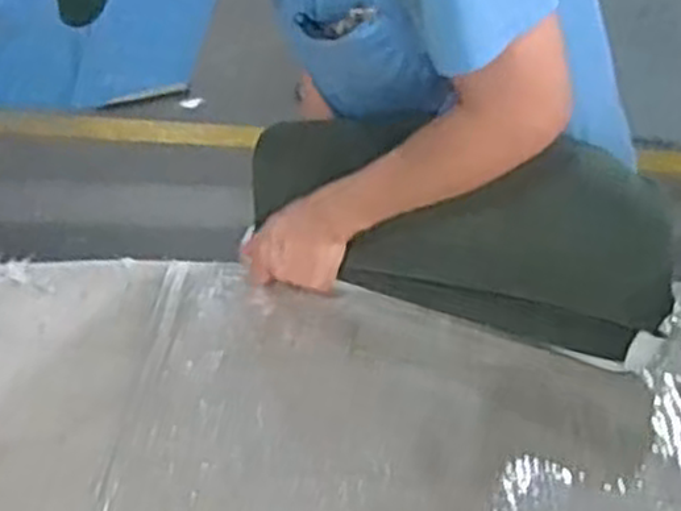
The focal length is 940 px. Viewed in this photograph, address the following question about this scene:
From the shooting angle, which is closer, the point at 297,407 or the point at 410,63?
the point at 410,63

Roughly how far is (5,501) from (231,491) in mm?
206

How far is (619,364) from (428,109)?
13.07 inches

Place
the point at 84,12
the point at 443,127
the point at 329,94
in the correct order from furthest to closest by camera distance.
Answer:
1. the point at 329,94
2. the point at 443,127
3. the point at 84,12

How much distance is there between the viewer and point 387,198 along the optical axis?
37.64 inches

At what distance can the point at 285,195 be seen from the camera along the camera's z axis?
1053 mm

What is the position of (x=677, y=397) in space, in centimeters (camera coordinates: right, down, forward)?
(35.5, 14.9, 101.4)

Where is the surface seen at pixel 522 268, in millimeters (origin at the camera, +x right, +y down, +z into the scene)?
(185, 13, 972)

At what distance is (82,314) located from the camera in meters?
1.05

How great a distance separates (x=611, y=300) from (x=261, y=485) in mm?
395

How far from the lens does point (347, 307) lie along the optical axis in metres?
1.08

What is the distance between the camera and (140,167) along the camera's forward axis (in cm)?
250.2

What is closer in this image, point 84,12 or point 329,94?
point 84,12

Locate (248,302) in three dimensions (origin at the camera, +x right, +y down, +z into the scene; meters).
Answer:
(-0.105, 0.053, 1.074)

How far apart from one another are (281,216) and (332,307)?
0.13 m

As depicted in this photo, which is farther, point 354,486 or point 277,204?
point 277,204

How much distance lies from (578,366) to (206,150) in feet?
5.52

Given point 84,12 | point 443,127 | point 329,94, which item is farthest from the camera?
point 329,94

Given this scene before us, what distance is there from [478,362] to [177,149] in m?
1.68

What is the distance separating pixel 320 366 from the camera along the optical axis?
3.342 feet

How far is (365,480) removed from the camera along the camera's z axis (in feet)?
2.97

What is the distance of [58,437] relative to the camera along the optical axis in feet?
2.98

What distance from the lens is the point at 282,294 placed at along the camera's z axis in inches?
42.74
